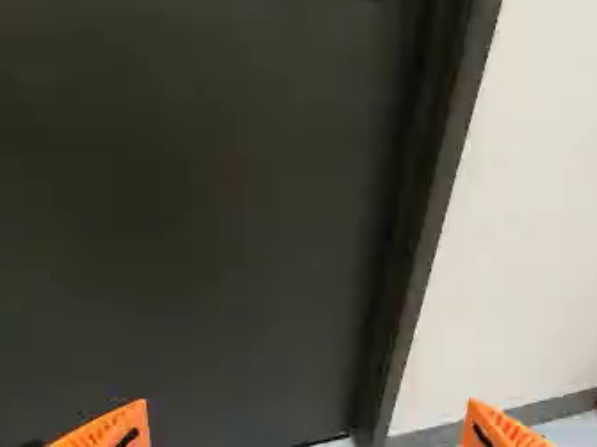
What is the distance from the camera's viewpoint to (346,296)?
80.7cm

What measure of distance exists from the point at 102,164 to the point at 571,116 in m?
0.66

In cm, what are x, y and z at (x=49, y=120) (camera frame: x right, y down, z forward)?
(-30.6, -12.3, 55.3)

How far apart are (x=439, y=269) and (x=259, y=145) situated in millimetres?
365

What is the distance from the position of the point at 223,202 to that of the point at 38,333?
0.38 metres

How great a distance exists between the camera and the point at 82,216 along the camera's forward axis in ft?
2.02

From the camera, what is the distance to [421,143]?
641 millimetres

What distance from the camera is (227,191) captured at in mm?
648

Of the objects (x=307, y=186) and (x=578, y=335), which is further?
(x=578, y=335)

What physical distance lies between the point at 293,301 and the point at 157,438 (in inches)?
17.67

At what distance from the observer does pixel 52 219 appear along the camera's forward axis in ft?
2.00

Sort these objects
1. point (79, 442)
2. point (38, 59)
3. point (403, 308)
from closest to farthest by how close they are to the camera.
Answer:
point (79, 442) → point (38, 59) → point (403, 308)

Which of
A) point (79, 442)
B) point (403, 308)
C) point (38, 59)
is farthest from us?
point (403, 308)

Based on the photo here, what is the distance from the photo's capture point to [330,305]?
80.8 centimetres

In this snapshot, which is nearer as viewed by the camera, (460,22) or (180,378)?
(460,22)

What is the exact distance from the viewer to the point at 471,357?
0.88 metres

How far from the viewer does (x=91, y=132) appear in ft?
1.88

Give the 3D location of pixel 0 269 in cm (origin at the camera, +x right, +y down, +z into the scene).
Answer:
(-44.0, 6.8, 61.9)

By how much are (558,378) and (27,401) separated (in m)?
1.21

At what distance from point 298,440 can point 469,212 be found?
691 millimetres

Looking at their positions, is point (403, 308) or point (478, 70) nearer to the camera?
point (478, 70)

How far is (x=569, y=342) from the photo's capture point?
0.96 metres

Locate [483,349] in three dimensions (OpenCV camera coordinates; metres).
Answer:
(0.401, 0.271, 0.882)
